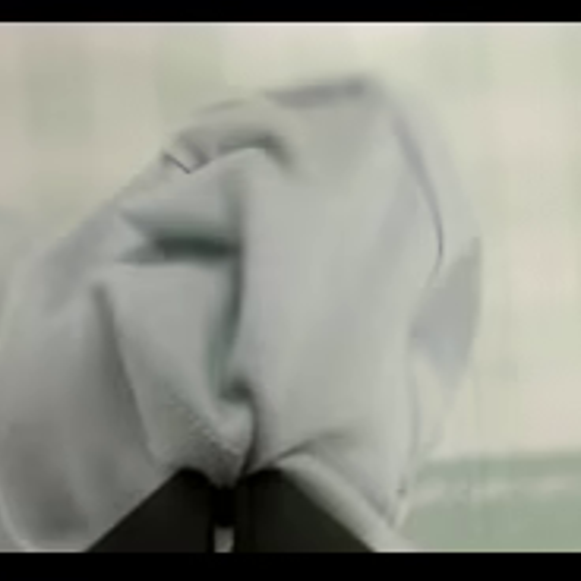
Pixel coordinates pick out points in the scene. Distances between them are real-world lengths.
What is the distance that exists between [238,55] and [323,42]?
0.055 meters

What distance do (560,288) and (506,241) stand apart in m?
0.042

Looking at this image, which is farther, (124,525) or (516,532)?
(516,532)

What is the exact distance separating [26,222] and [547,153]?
323 mm

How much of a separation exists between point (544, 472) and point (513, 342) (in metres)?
0.077

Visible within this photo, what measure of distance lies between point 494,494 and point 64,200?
1.008 ft

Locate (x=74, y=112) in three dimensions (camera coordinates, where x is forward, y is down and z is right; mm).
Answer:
(434, -108, -131)

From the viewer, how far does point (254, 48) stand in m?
0.465

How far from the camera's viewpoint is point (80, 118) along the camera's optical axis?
0.434 meters

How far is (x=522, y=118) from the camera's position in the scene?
47.5 cm

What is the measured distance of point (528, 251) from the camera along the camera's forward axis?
0.459m

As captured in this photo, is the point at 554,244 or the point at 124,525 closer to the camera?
the point at 124,525

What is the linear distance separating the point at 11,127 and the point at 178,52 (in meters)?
0.114

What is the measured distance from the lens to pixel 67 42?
1.461 ft

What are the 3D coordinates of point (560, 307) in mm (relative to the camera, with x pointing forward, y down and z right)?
(453, 11, 161)

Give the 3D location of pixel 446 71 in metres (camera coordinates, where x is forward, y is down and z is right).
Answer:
(0.477, -0.138, 0.097)

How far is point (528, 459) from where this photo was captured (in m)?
0.435

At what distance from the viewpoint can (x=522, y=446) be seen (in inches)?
17.19

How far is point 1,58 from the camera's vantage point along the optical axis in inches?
17.55

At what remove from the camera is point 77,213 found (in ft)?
1.402
